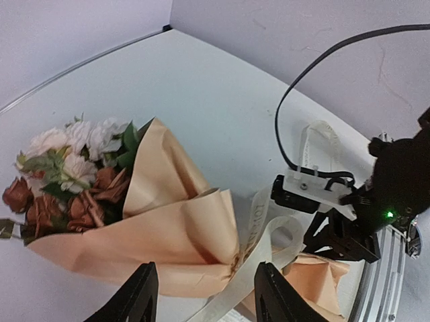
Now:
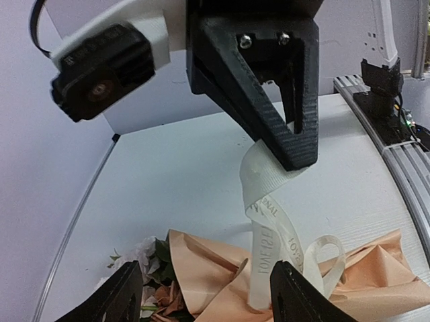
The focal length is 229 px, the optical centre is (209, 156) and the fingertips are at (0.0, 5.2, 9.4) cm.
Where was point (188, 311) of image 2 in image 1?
[122, 207]
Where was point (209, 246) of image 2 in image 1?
[183, 159]
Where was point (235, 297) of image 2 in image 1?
[181, 220]
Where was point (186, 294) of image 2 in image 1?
[132, 189]
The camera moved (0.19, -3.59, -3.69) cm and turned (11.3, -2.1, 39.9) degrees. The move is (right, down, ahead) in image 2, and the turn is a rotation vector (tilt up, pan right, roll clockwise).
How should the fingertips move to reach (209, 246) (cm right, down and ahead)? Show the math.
In image 1: (183, 159)
Lens distortion: too large to triangulate
Depth ≈ 26.2 cm
Right of the camera ≈ 0.1 cm
Down from the camera ≈ 10.8 cm
Offset = (right, down, depth) - fingertips = (0.1, 10.8, 26.2) - (0.0, 5.2, 9.4) = (0.1, 5.6, 16.8) cm
Between the fingers? no
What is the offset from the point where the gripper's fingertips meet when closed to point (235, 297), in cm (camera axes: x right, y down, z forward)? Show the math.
In image 1: (181, 220)
Lens distortion: too large to triangulate
Depth ≈ 20.6 cm
Right of the camera ≈ 2.7 cm
Down from the camera ≈ 14.6 cm
Offset = (right, down, depth) - fingertips = (2.7, 14.6, 20.6) - (0.0, 5.2, 9.4) = (2.7, 9.4, 11.2) cm
Between the fingers? no
